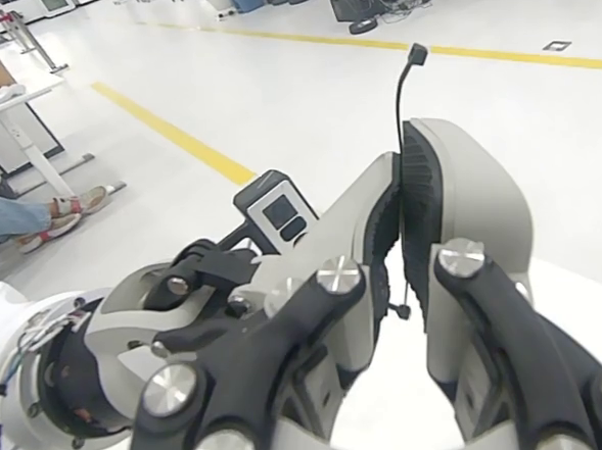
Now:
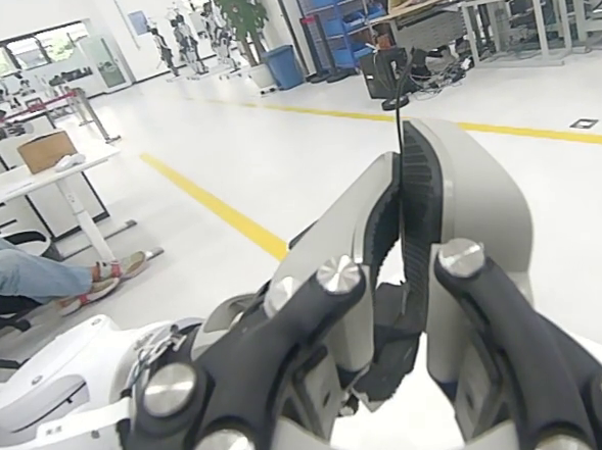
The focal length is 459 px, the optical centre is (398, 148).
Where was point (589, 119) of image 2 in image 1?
[562, 41]
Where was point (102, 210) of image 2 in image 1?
[55, 144]
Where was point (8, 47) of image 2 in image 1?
out of view
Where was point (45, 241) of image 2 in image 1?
out of view
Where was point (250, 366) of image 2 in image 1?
on the gripper
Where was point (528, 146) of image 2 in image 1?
[500, 70]
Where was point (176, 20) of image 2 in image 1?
out of view
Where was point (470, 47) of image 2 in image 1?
out of view
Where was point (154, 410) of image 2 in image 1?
on the gripper
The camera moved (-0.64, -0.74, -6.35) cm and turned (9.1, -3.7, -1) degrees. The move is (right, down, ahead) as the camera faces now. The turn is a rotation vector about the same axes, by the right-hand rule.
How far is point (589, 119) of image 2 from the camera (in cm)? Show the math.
In image 1: (562, 41)
Lens distortion: small
Without the rotation = (562, 41) rotated by (-9.1, 3.7, 1) degrees = (593, 117)
Parallax in x = 593 − 589 = 4 px, too small to triangulate
Estimated depth ≈ 262.1 cm
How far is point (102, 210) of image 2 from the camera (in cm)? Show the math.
In image 1: (55, 144)
Lens distortion: small
Without the rotation = (55, 144) rotated by (-9.1, 3.7, 1) degrees = (96, 210)
Parallax in x = 96 − 102 = -6 px, too small to triangulate
Estimated depth ≈ 347.8 cm
